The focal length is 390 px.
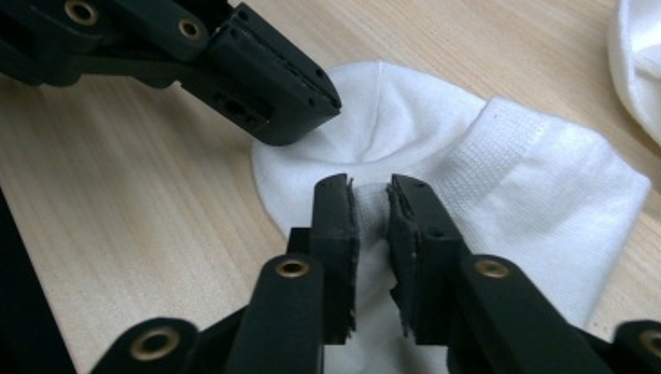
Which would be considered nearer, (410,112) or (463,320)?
(463,320)

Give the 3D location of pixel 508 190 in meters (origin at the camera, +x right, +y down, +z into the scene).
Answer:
(0.045, 0.001, 0.099)

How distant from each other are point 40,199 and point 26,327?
0.084 meters

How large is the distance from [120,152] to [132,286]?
0.156ft

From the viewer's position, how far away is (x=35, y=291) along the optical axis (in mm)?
178

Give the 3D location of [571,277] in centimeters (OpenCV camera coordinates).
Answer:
(5.6, 2.1, 9.0)

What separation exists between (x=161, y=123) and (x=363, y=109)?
7.1 centimetres

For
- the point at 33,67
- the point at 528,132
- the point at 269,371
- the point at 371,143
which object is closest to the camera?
the point at 269,371

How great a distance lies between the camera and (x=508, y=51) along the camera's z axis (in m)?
0.146

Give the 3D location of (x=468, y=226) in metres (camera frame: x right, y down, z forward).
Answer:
(0.032, 0.009, 0.090)

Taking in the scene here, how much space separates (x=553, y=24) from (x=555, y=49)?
0.014 m

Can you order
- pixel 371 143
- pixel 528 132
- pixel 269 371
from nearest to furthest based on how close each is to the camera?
pixel 269 371, pixel 528 132, pixel 371 143

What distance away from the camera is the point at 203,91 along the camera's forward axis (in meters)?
0.099

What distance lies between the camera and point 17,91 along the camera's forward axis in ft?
0.483

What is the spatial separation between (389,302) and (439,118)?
0.057 metres

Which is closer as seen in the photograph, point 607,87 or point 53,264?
point 53,264

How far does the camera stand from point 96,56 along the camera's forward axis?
7.8 cm

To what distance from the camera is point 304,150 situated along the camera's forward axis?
12.6cm

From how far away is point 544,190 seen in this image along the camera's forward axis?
0.322 ft

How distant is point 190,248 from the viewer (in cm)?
11.7

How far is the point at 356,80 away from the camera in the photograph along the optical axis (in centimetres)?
13.4

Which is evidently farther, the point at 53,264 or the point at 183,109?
the point at 183,109
